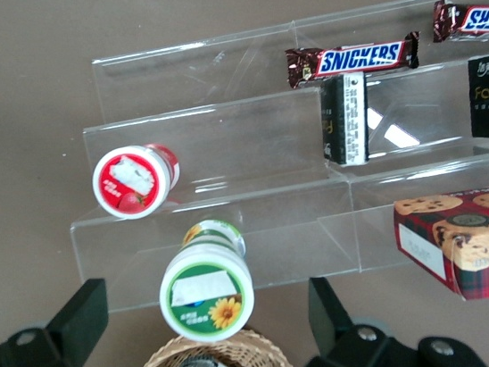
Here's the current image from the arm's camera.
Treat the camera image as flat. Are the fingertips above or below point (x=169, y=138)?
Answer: In the camera image, the fingertips are below point (x=169, y=138).
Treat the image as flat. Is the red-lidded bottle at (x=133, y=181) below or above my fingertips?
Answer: The red-lidded bottle at (x=133, y=181) appears above the fingertips in the image.
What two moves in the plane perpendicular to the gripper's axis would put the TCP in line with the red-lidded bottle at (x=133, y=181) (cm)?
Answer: Move 6.3 centimeters left and 2.7 centimeters up.
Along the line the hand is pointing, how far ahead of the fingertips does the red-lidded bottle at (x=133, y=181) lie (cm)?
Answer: 10.2 centimeters.
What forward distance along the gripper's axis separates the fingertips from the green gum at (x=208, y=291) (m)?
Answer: About 0.038 meters along the axis.
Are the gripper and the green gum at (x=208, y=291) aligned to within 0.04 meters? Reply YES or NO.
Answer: YES
